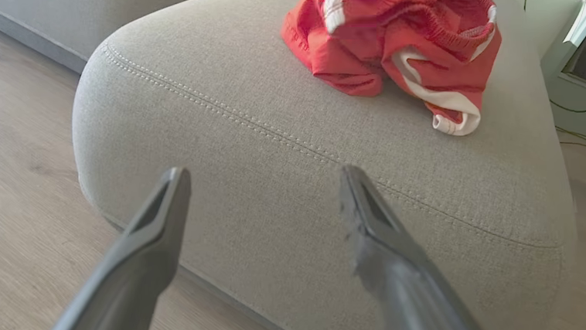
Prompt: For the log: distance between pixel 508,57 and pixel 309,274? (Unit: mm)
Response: Looks like 446mm.

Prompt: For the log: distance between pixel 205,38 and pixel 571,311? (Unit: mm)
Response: Looks like 777mm.

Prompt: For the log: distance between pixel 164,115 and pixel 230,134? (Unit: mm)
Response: Looks like 77mm.

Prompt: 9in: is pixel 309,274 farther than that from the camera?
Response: Yes

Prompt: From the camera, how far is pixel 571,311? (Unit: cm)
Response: Its depth is about 70.7cm.

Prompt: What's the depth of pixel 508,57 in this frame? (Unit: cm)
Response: Maybe 56.5cm.

